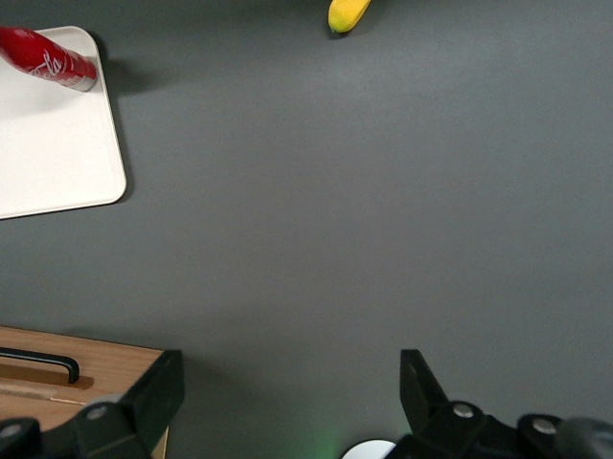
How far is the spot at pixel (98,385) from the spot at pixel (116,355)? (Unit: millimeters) 73
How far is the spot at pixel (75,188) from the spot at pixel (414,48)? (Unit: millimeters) 571
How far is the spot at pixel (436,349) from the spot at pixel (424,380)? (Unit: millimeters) 580
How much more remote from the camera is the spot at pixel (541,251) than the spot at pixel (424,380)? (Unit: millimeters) 504
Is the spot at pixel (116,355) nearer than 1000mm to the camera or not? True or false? true
